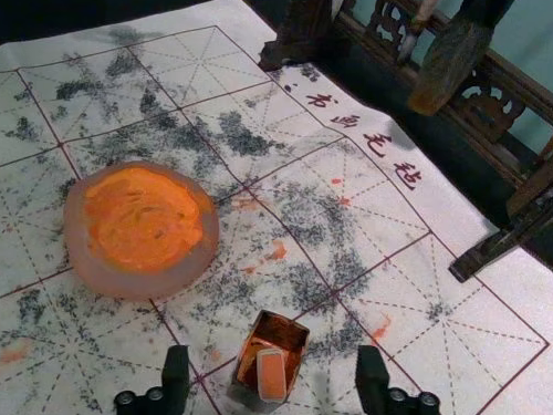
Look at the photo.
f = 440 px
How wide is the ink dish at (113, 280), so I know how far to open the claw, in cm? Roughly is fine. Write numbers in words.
nine centimetres
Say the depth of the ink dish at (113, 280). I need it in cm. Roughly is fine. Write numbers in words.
twenty-five centimetres
